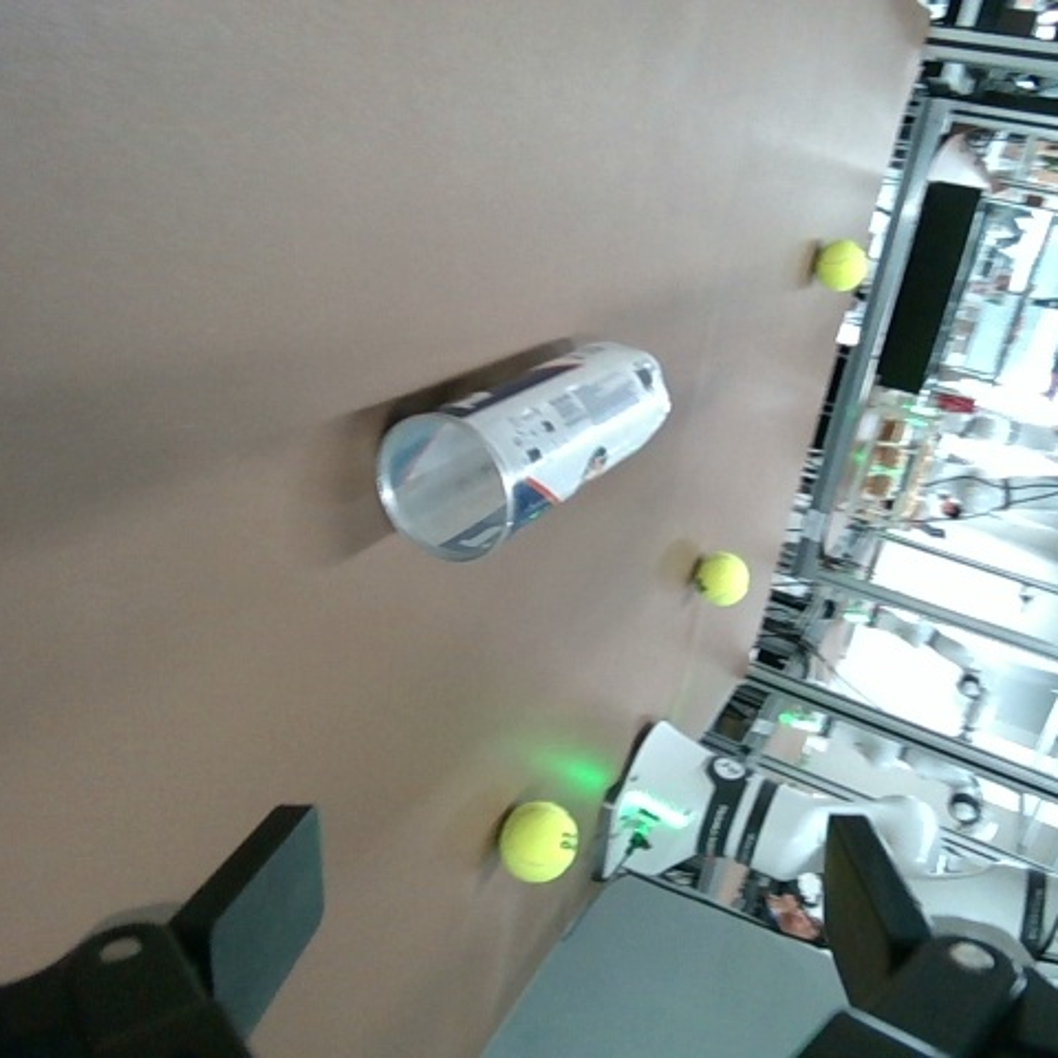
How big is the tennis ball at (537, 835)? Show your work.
Physical size ≈ 6.5 cm
Edges: (537, 803), (537, 882)
Size in the image = 882 - 803 = 79 px
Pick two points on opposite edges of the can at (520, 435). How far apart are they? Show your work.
Physical size ≈ 7.0 cm
Edges: (501, 387), (550, 507)
Size in the image = √((550 - 501)² + (507 - 387)²) = 130 px
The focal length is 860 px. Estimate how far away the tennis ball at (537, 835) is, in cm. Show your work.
Distance from the camera = focal length × physical size / size in the image = 860 × 6.5 / 79 = 70.8 cm
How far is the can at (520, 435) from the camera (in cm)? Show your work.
Distance from the camera = focal length × physical size / size in the image = 860 × 7.0 / 130 = 46.3 cm
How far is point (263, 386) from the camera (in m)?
0.336
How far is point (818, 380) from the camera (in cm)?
147.6
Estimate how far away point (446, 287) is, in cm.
42.5
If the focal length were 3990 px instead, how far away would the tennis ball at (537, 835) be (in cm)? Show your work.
Distance from the camera = focal length × physical size / size in the image = 3990 × 6.5 / 79 = 328.3 cm
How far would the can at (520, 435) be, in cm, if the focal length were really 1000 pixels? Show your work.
Distance from the camera = focal length × physical size / size in the image = 1000 × 7.0 / 130 = 53.8 cm
